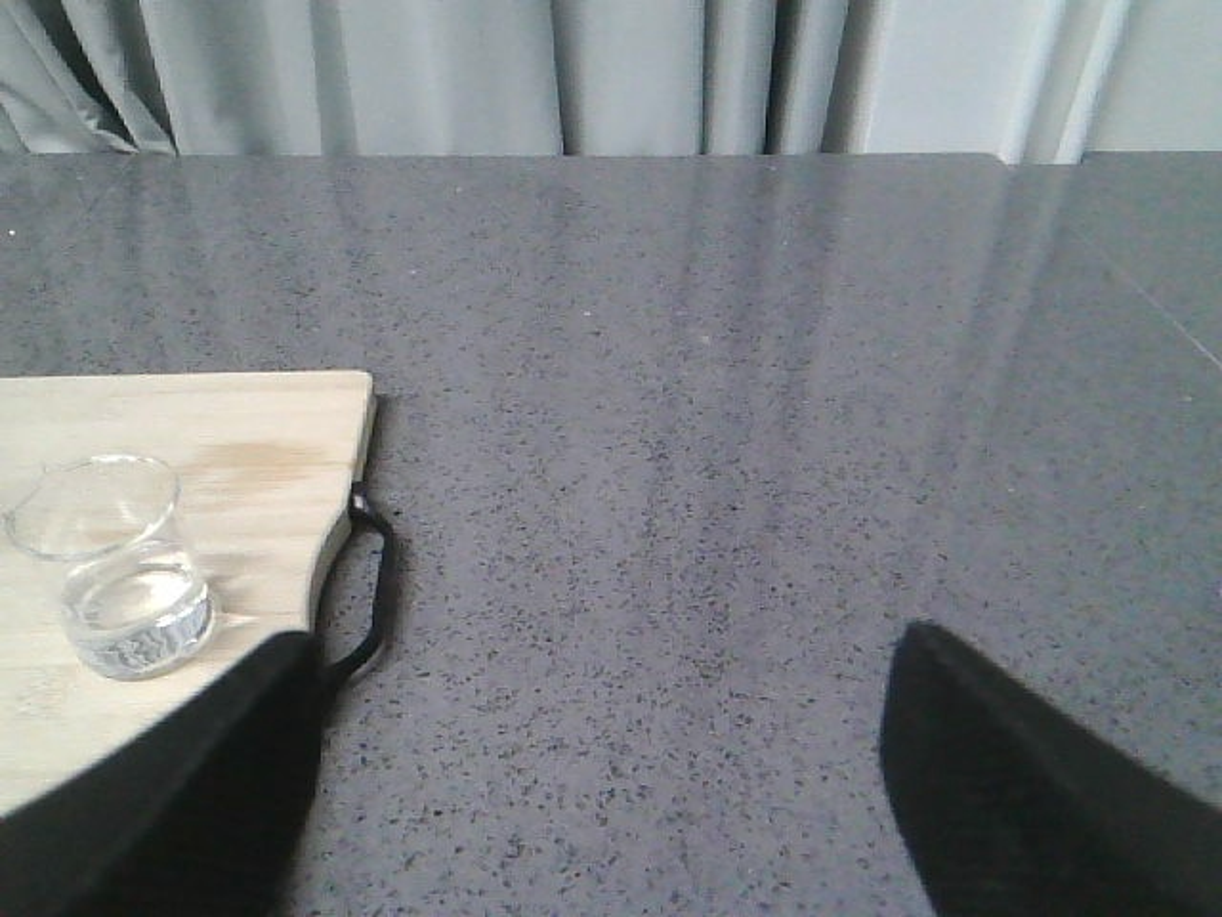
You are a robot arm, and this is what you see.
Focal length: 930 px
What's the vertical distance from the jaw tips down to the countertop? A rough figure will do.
I'd estimate 178 millimeters.

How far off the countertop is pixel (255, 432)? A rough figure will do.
It's 17 millimeters up.

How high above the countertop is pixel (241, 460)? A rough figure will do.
Its height is 17 millimeters.

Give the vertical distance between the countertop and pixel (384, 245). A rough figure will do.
It's 0 millimeters up.

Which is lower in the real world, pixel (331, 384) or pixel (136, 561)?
Pixel (331, 384) is lower.

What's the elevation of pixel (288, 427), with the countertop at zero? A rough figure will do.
Its height is 17 millimeters.

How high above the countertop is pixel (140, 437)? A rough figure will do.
Its height is 16 millimeters.

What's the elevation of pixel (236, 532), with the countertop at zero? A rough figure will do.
It's 16 millimeters up.

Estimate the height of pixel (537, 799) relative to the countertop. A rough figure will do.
It's 0 millimeters up.

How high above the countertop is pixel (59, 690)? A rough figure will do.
It's 17 millimeters up.

